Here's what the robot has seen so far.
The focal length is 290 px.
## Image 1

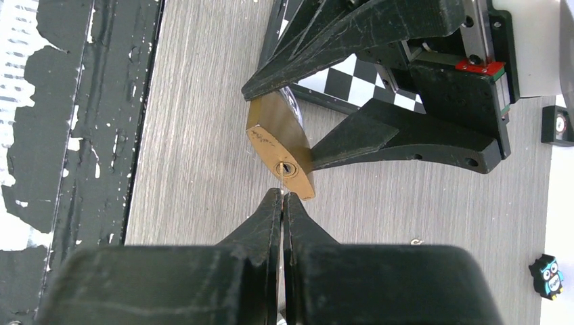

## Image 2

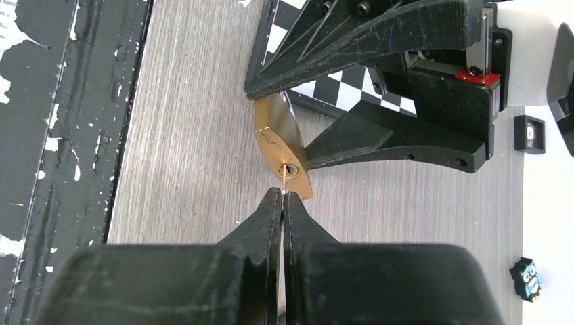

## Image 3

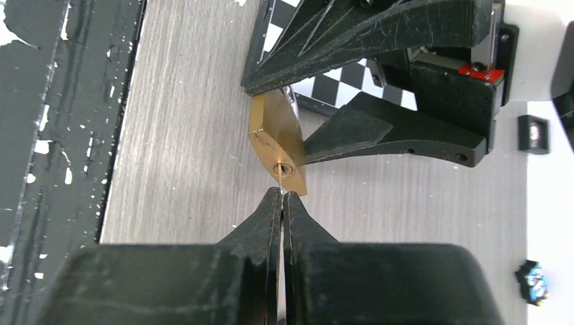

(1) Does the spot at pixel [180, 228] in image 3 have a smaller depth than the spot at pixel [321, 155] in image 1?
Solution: Nope.
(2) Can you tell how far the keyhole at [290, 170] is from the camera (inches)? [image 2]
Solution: 7.2
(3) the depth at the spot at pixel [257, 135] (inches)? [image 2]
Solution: 6.4
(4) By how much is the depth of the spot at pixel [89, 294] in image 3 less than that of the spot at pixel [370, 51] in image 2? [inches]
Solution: 4.4
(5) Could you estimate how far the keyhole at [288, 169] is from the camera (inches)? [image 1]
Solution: 7.0
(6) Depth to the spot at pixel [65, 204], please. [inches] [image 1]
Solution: 11.2
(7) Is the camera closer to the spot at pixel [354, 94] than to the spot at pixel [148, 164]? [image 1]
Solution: Nope.
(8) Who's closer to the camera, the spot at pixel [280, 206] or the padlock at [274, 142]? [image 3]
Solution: spot at pixel [280, 206]
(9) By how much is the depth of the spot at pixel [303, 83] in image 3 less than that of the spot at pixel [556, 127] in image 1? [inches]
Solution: 7.0
